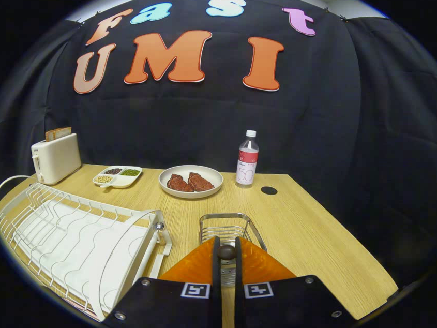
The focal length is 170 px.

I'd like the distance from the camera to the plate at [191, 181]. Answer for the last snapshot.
Around 48.5 centimetres
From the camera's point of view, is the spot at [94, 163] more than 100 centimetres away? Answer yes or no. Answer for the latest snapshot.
No
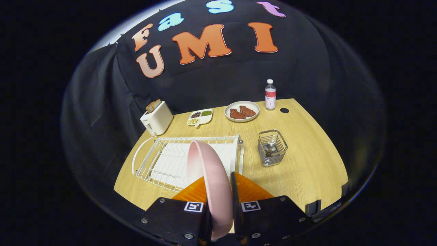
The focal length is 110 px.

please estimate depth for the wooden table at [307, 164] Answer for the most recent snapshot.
Around 28.0 centimetres
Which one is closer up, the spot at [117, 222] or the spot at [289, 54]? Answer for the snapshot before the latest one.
The spot at [117, 222]
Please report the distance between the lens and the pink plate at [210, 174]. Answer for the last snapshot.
Around 10.1 centimetres
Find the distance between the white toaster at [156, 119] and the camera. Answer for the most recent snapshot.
Around 55.9 centimetres
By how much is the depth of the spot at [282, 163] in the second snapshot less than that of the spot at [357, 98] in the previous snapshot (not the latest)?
22.8 centimetres
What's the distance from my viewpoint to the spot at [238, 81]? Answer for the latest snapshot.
Around 64.8 centimetres
